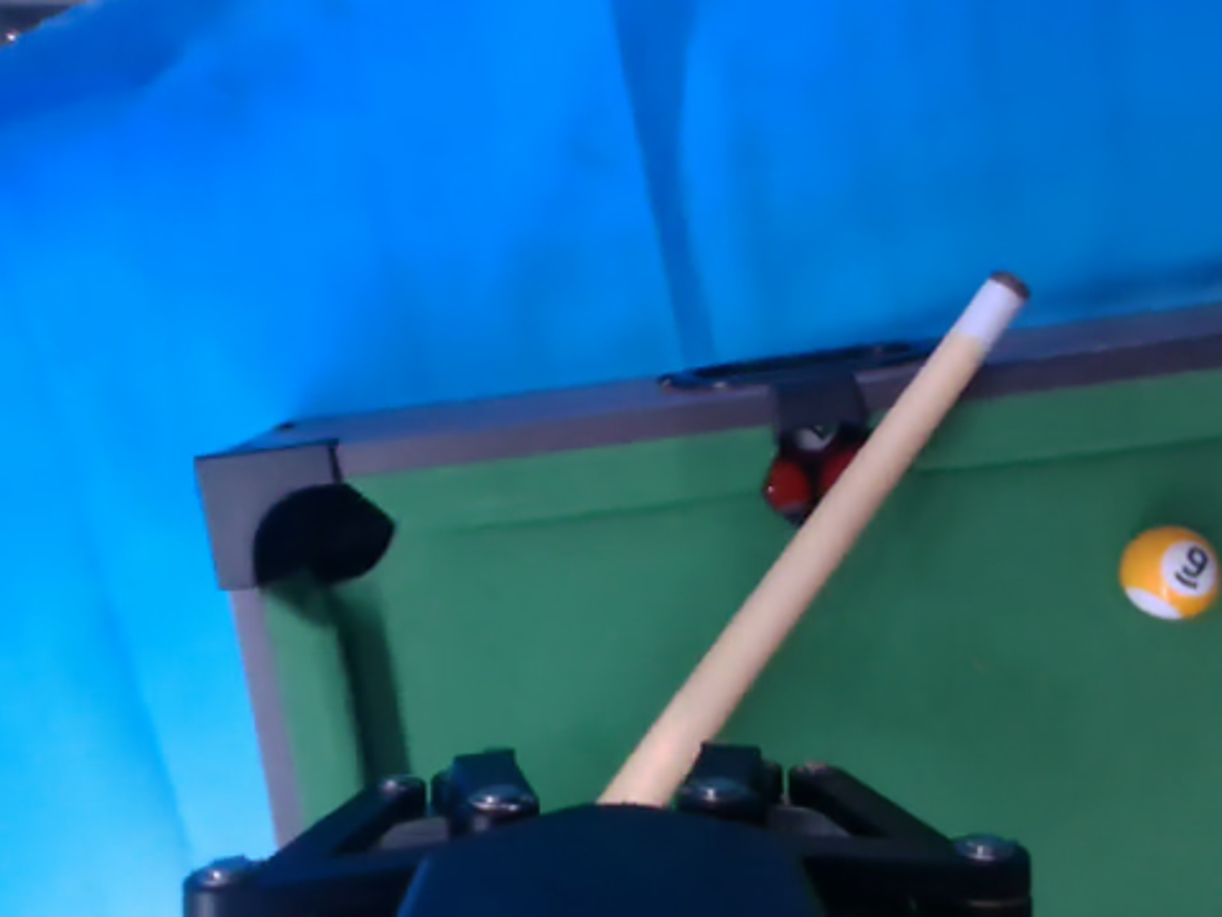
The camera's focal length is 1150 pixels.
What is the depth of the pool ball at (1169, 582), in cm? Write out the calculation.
Physical size ≈ 2.5 cm
Edge pixels: (1169, 526), (1169, 617)
Size in pixels = 617 - 526 = 91 px
Distance from the camera = focal length · physical size / size in pixels = 1150 · 2.5 / 91 = 31.6 cm
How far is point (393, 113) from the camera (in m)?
0.371
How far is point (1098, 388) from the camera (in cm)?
31.2
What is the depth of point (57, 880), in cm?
42.2
